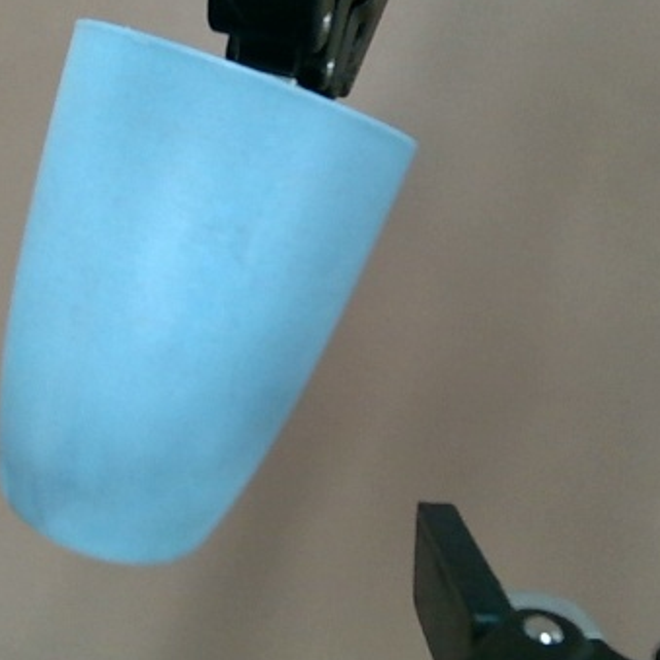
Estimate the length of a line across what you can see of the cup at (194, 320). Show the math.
Real span ≈ 9.7 cm
Opposite edges: (20, 258), (313, 363)
Span in pixels = √((313 − 20)² + (363 − 258)²) = 311 px
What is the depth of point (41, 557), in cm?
58.0
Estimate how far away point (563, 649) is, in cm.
10.1
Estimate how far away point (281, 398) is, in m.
0.235
